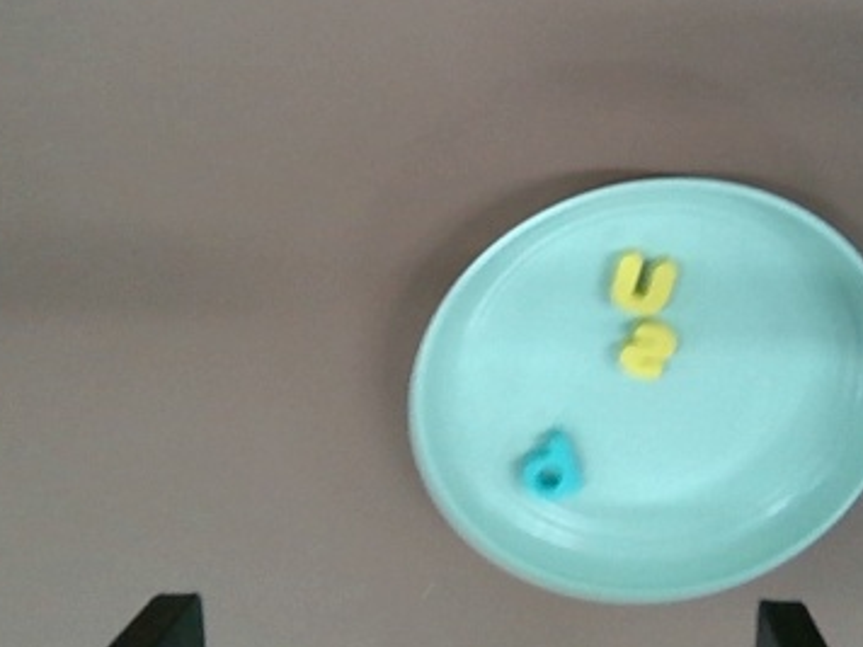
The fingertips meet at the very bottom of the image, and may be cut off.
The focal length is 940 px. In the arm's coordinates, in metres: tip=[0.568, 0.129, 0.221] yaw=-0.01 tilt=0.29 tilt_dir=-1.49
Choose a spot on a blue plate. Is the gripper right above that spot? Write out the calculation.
Blue plate: at (612, 471)
Where the gripper would land: (501, 231)
Offset right in the image ≈ 0.045 m
Offset up in the image ≈ -0.124 m
Image right, in the arm's axes = (cos(yaw), sin(yaw)) = (cos(-0.01), sin(-0.01)) = (1.000, -0.010)
Image up, in the arm's axes = (-sin(yaw), cos(yaw)) = (0.010, 1.000)
Move = offset right × image right + offset up × image up = 0.045 × (1.000, -0.010) + (-0.124) × (0.010, 1.000) = (0.044, -0.124) m
New position = tip + move = (0.568, 0.129) + (0.044, -0.124) = (0.612, 0.005) m
Length of the move = √(0.044² + (-0.124)²) = 0.132 m
Lined up (within 0.02 m)? 0.132 ≥ 0.02, so no
